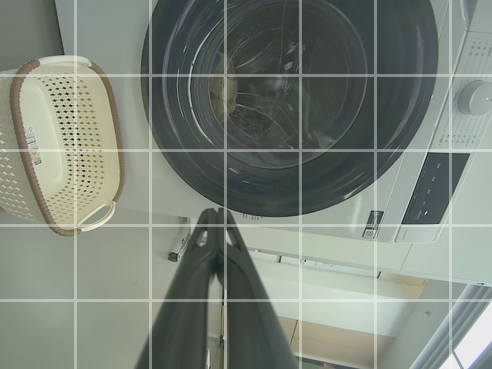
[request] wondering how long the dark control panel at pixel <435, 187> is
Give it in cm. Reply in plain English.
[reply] Approximately 14.4 cm.
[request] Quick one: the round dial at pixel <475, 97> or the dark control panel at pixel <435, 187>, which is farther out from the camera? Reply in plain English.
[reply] The farther one is the dark control panel.
